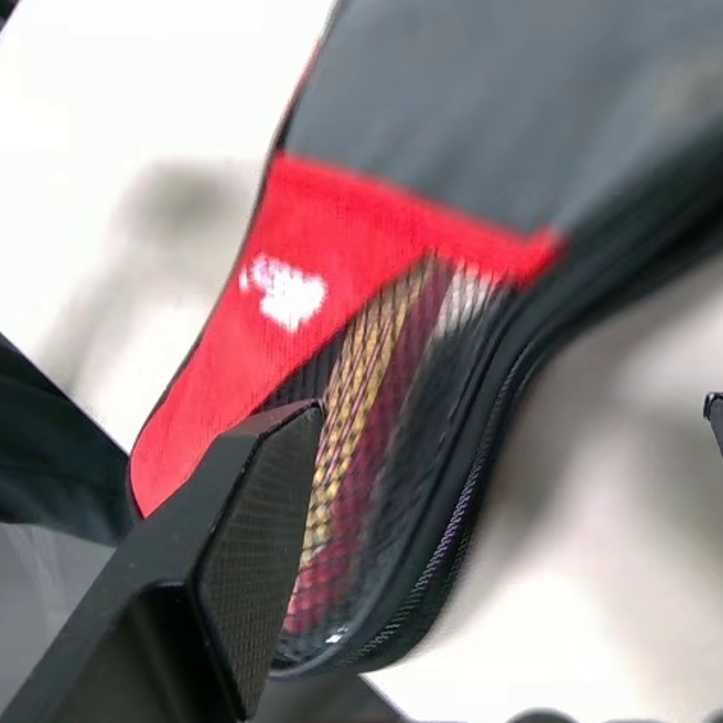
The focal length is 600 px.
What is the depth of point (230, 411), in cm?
16.8
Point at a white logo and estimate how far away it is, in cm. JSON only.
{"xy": [294, 296], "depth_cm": 17.0}
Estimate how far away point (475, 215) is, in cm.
15.5
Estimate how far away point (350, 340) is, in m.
0.154
